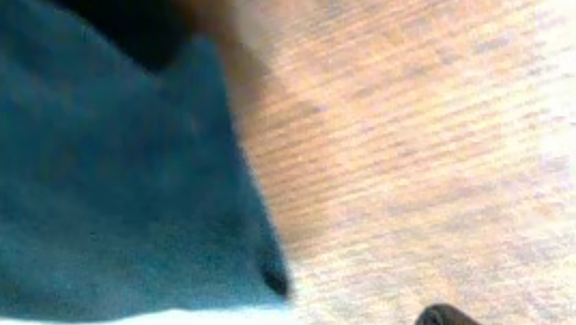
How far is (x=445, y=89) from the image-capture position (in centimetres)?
13.6

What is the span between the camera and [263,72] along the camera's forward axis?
0.141 m

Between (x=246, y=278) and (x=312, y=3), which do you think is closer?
(x=312, y=3)

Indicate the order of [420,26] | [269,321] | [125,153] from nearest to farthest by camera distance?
[420,26] → [125,153] → [269,321]

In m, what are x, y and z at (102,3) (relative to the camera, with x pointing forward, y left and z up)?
(0.136, 0.038, 0.032)

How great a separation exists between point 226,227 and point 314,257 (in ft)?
0.068

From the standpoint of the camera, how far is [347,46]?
0.443 feet

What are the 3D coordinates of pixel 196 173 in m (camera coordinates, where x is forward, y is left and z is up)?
(0.154, 0.020, -0.002)

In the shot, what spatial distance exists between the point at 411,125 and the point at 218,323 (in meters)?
0.074

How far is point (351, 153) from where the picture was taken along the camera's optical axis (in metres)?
0.147

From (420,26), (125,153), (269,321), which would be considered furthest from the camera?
(269,321)

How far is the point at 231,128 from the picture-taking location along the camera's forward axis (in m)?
0.146

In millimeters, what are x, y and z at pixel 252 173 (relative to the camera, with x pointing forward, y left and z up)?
(154, 8, -2)

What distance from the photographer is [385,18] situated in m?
0.130

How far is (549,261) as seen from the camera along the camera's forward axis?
0.493 feet

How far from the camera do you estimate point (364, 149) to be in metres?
0.146

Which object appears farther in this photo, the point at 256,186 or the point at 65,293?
the point at 65,293

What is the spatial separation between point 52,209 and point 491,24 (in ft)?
0.352

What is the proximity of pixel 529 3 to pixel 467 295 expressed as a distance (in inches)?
2.57

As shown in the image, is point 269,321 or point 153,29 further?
point 269,321

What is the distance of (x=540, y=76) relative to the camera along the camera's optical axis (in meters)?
0.131

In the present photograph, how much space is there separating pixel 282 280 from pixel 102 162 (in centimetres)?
5.0
